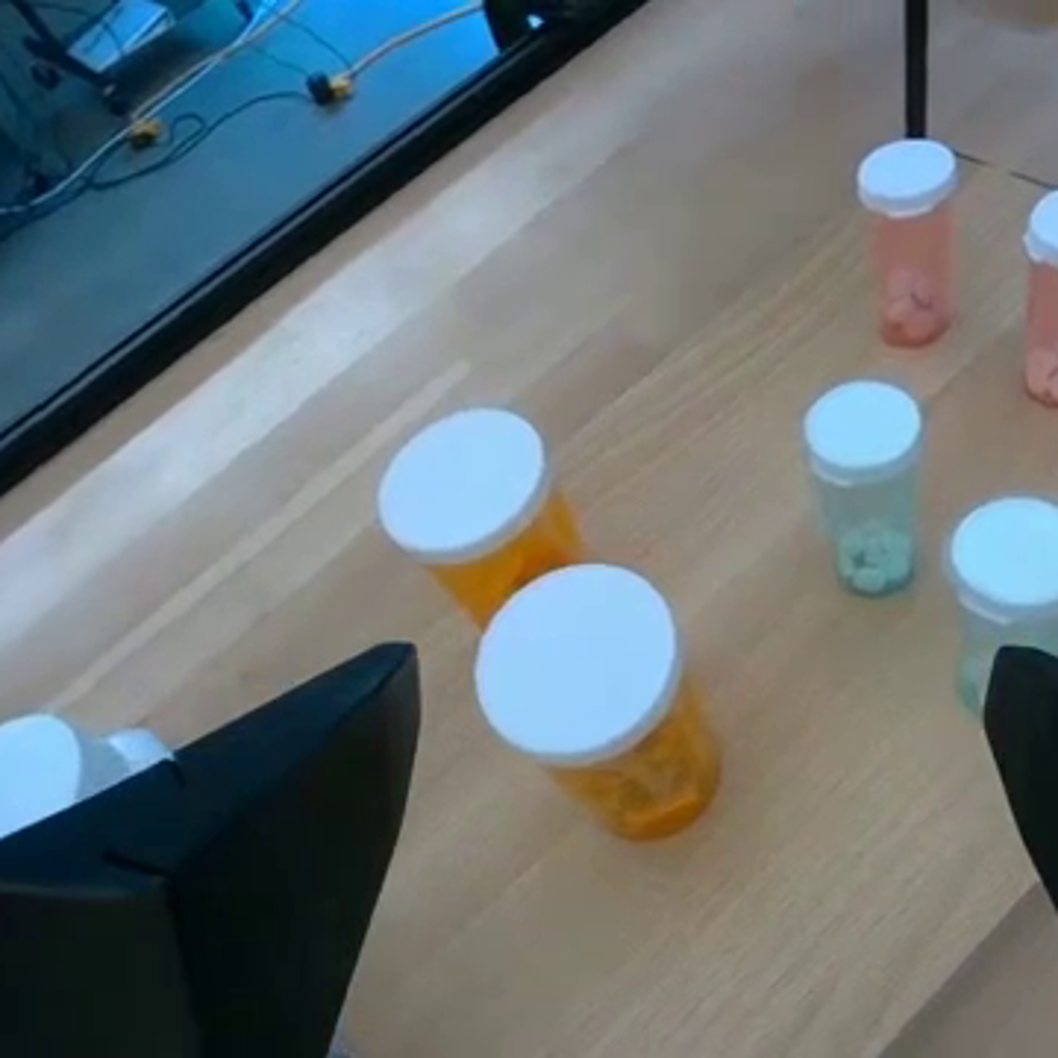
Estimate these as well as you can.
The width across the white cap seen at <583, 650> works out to 0.04 meters.
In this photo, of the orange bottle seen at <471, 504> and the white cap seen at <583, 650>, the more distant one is the orange bottle.
